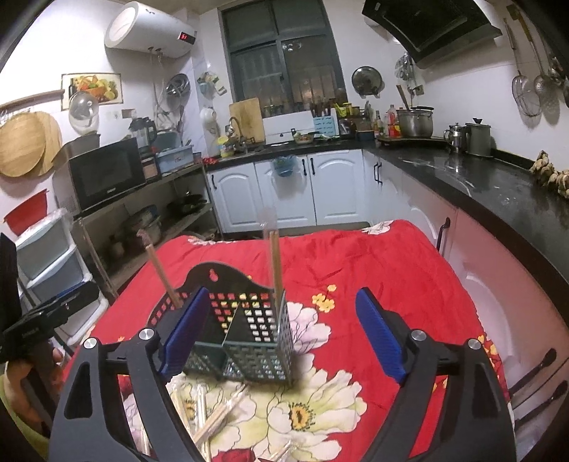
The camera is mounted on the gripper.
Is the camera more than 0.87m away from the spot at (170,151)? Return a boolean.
true
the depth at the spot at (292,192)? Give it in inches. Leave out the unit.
65.9
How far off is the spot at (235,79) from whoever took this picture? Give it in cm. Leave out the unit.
190.7
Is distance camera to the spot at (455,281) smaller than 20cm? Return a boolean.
false
